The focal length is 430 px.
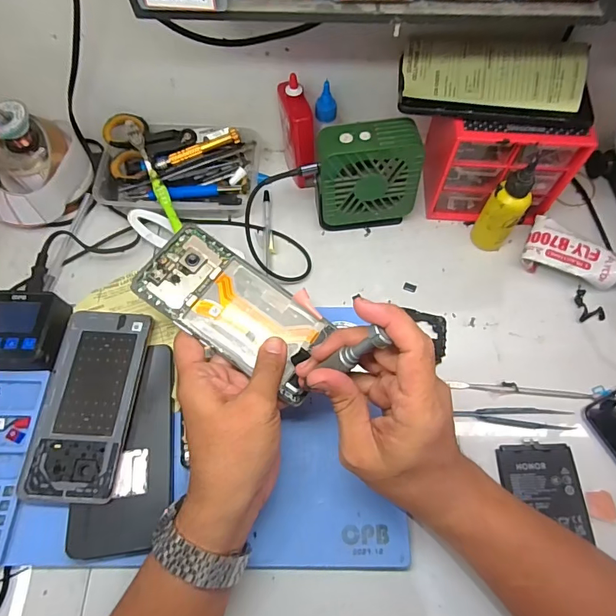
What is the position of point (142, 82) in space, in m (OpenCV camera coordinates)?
(-0.169, -0.231, 0.450)

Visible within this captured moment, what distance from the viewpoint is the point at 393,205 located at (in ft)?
1.45

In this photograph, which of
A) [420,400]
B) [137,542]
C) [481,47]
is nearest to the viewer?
[420,400]

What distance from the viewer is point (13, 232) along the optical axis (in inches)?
18.81

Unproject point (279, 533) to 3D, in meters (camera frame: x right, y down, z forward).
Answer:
(-0.022, 0.178, 0.346)

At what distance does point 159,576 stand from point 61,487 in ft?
0.40

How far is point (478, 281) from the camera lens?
44.9cm

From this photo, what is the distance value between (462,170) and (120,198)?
36.5 centimetres

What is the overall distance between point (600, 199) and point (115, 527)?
0.59 m

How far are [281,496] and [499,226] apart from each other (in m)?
0.32

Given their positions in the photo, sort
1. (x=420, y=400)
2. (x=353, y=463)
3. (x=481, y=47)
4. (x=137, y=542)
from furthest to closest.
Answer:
(x=481, y=47), (x=137, y=542), (x=353, y=463), (x=420, y=400)

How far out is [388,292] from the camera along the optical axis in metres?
0.45

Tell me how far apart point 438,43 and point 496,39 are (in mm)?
52

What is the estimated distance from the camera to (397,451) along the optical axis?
26.1cm

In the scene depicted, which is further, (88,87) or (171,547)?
(88,87)

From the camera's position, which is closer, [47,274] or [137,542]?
[137,542]

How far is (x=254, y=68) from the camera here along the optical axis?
0.43 metres

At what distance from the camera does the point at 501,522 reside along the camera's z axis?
0.28m

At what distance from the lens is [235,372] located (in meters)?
0.34

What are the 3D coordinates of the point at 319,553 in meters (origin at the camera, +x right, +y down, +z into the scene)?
(0.009, 0.191, 0.340)

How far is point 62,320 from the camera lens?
1.325ft

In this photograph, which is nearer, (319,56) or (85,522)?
(85,522)

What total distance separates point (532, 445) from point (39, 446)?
1.358 feet
